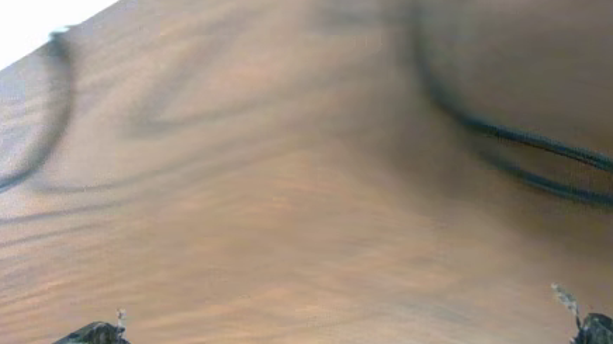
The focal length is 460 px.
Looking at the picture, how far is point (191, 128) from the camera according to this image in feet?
0.88

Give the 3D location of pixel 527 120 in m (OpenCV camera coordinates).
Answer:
(0.091, -0.021, 0.182)

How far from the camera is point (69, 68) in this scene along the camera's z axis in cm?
33.9

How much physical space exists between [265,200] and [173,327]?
84mm

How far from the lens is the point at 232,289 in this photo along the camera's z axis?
23.0 centimetres

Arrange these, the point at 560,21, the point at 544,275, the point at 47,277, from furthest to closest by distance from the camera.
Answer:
1. the point at 47,277
2. the point at 560,21
3. the point at 544,275

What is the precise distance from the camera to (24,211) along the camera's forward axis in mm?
325

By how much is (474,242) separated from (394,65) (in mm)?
91

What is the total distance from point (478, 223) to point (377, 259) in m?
0.05

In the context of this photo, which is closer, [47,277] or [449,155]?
[449,155]

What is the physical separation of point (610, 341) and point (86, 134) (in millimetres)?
314

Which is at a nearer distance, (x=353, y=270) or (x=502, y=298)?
(x=502, y=298)

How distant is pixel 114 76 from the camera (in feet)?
1.03

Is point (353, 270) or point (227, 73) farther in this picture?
point (227, 73)

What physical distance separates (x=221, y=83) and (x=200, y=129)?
29 millimetres

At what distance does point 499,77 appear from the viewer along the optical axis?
19.2 centimetres

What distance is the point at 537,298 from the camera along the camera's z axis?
0.538 feet

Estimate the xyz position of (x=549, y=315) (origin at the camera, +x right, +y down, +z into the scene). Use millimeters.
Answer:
(90, 53, 161)

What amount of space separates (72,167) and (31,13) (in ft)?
0.38

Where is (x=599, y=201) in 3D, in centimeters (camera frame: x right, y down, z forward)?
(11.0, 1.1, 16.2)

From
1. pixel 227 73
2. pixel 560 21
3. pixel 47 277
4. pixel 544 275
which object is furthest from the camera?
pixel 47 277

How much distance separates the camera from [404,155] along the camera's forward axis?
0.20 meters

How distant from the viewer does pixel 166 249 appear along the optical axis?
25.7 centimetres
